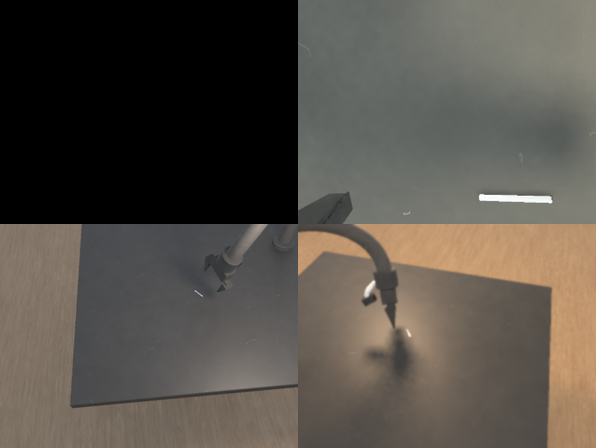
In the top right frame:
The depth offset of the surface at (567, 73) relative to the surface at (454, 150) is -43 millimeters.
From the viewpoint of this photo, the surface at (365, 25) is 158 millimeters away.
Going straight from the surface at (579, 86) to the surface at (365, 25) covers 108 millimeters.
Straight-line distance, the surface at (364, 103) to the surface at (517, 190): 98 millimeters.
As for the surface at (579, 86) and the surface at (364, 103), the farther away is the surface at (364, 103).
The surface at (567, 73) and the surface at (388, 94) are 95 millimeters apart.
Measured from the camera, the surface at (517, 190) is 151 millimeters away.
